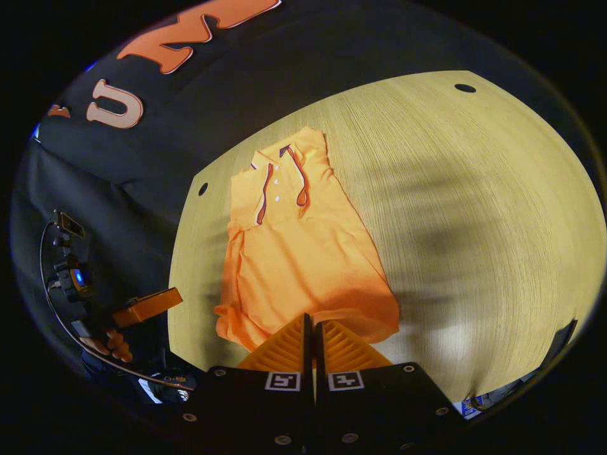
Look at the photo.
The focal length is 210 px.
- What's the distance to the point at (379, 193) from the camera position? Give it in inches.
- 9.7in.
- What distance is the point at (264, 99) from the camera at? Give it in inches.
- 17.2in.
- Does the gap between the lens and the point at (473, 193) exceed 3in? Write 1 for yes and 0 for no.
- 1
